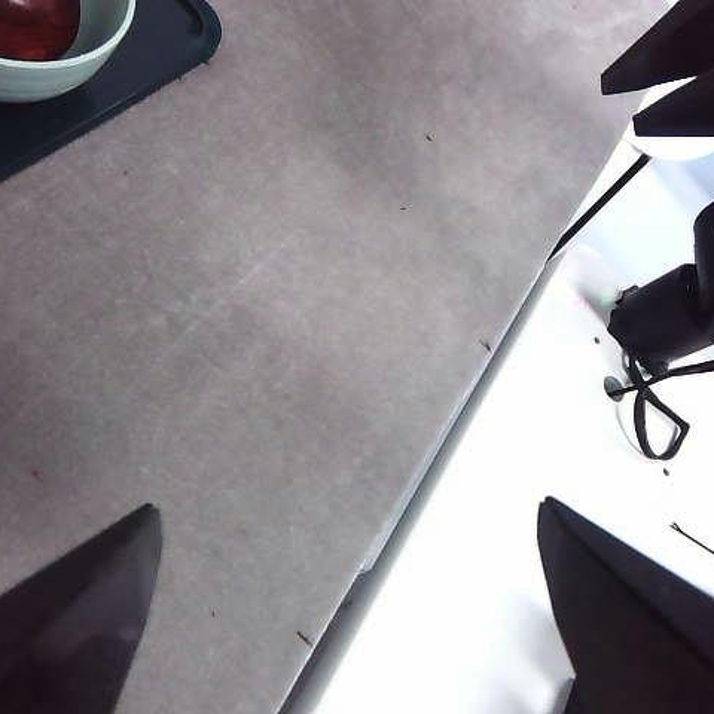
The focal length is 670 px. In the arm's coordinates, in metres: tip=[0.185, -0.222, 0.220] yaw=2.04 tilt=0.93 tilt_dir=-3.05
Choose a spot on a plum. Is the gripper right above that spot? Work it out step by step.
Plum: at (11, 23)
Spot straight below the gripper: (143, 630)
Gap right in the picture ≈ -0.104 m
Gap up in the picture ≈ 0.251 m
Picture right, in the arm's axes = (cos(yaw), sin(yaw)) = (cos(2.04), sin(2.04)) = (-0.452, 0.892)
Picture up, in the arm's axes = (-sin(yaw), cos(yaw)) = (-0.892, -0.452)
Move = gap right · picture right + gap up · picture up = -0.104 · (-0.452, 0.892) + 0.251 · (-0.892, -0.452) = (-0.177, -0.206) m
Target = tip + move = (0.185, -0.222) + (-0.177, -0.206) = (0.008, -0.428) m
Distance to move = √((-0.177)² + (-0.206)²) = 0.272 m
Lined up (within 0.02 m)? 0.272 ≥ 0.02, so no
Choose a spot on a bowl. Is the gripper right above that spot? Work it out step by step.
Bowl: at (29, 73)
Spot straight below the gripper: (143, 630)
Gap right in the picture ≈ -0.088 m
Gap up in the picture ≈ 0.203 m
Picture right, in the arm's axes = (cos(yaw), sin(yaw)) = (cos(2.04), sin(2.04)) = (-0.452, 0.892)
Picture up, in the arm's axes = (-sin(yaw), cos(yaw)) = (-0.892, -0.452)
Move = gap right · picture right + gap up · picture up = -0.088 · (-0.452, 0.892) + 0.203 · (-0.892, -0.452) = (-0.141, -0.170) m
Target = tip + move = (0.185, -0.222) + (-0.141, -0.170) = (0.044, -0.392) m
Distance to move = √((-0.141)² + (-0.170)²) = 0.221 m
Lined up (within 0.02 m)? 0.221 ≥ 0.02, so no
